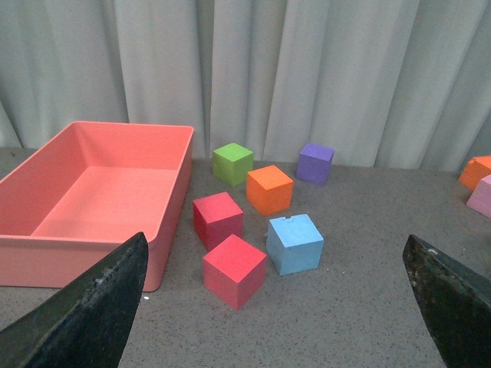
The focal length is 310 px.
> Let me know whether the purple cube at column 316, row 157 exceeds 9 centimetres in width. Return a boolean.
False
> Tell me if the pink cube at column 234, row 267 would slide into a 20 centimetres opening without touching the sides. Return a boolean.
True
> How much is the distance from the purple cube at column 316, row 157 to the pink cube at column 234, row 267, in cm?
33.4
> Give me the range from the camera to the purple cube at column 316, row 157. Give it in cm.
62.4
